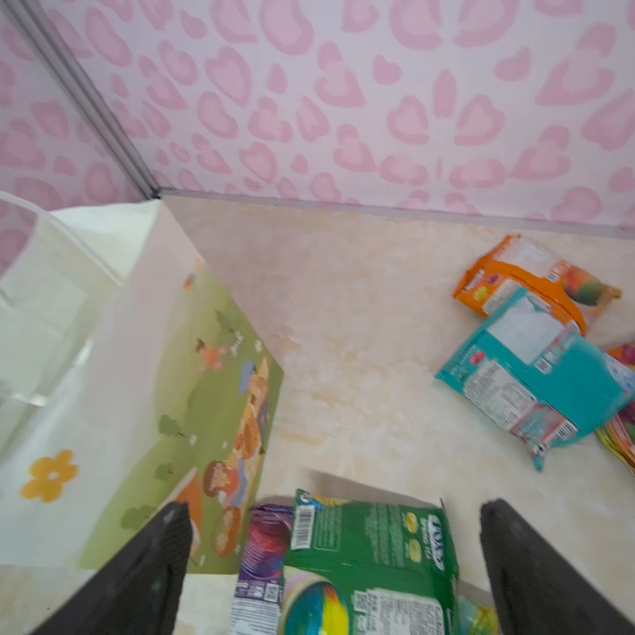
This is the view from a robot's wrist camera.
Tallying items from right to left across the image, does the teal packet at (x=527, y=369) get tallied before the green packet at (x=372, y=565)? Yes.
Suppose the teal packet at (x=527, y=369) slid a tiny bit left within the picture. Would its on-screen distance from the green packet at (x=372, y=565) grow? No.
